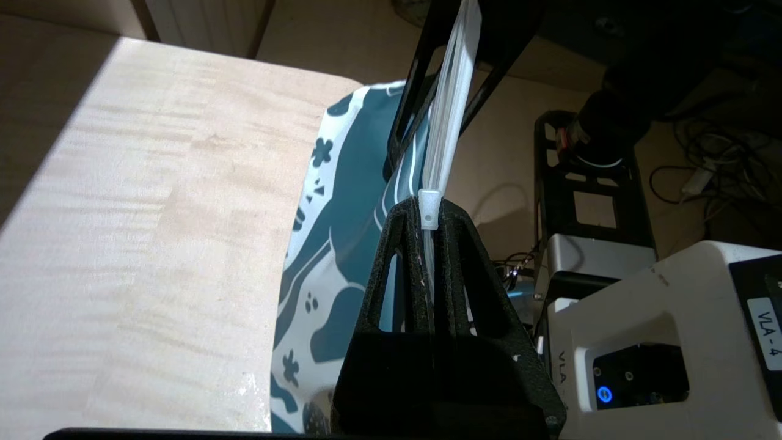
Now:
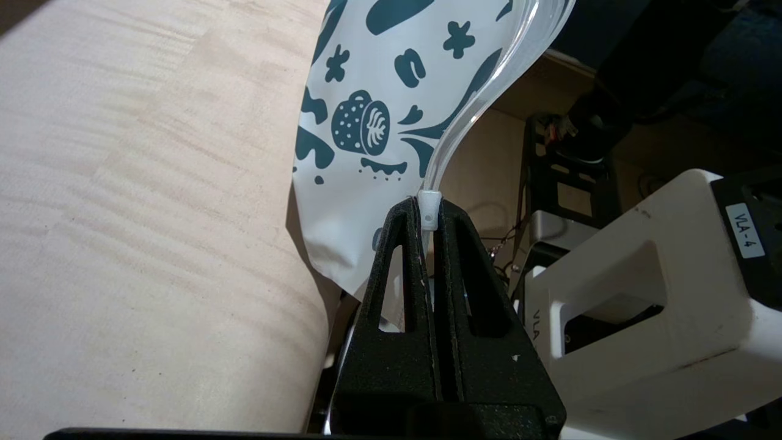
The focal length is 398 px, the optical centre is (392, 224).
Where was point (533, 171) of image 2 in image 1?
[545, 185]
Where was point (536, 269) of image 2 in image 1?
[559, 302]
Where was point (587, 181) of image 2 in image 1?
[607, 186]
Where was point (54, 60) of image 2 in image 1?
[31, 278]
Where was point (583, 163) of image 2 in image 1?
[600, 168]
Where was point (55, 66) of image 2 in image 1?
[33, 286]
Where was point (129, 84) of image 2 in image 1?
[104, 284]
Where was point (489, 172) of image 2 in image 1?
[509, 147]
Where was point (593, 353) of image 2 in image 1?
[618, 419]
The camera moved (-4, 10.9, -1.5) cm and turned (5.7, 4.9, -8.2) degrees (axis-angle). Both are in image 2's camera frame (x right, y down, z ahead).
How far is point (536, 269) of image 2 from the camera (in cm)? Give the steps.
Same point in image 1: (559, 302)
Lens distortion: small
Corrected for the turn = (559, 302) rotated by (-5.7, -4.9, 8.2) degrees = (509, 362)
Shift in y = 362 − 269 = 93 px
Pixels from centre = 362 − 224 = 138 px
Depth = (focal length × move down − pixels from centre × move ahead) / shift = (398 × 10.9 − 138 × (-1.5)) / 93 = (4338.2 − (-207)) / 93 = 4545.2 / 93 = 48.9 cm
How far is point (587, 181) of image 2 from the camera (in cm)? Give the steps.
Same point in image 1: (607, 186)
Lens distortion: small
Corrected for the turn = (607, 186) rotated by (-5.7, -4.9, 8.2) degrees = (565, 254)
Shift in y = 254 − 181 = 73 px
Pixels from centre = 254 − 224 = 30 px
Depth = (focal length × move down − pixels from centre × move ahead) / shift = (398 × 10.9 − 30 × (-1.5)) / 73 = (4338.2 − (-45)) / 73 = 4383.2 / 73 = 60.0 cm
